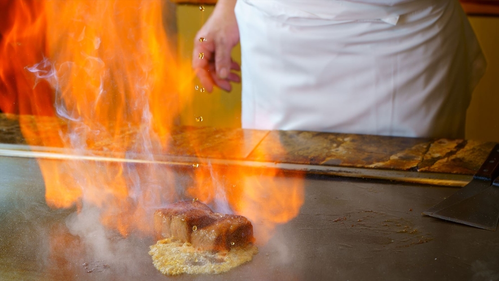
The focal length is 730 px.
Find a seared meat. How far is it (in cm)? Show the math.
Pixel: (202, 227)
Edges: (154, 218), (252, 236)
Span in the image = sqrt((252 - 154)^2 + (236 - 218)^2) = 100 px
Actual span ≈ 12.0 cm
Distance from the camera = focal length * actual span / span in the image = 730 * 12.0 / 100 = 87.6 cm
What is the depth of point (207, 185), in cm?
103.9
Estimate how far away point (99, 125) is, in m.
1.280
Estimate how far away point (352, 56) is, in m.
1.283
